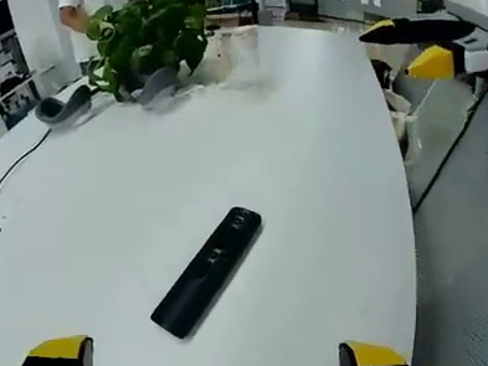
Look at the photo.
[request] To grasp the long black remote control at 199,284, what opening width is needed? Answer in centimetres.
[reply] 3.7 centimetres
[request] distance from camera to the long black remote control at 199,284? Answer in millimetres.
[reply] Close to 231 millimetres.
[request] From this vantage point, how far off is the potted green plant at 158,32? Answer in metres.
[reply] Depth: 0.477 metres.
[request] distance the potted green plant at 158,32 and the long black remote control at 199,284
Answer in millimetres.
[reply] That's roughly 546 millimetres.
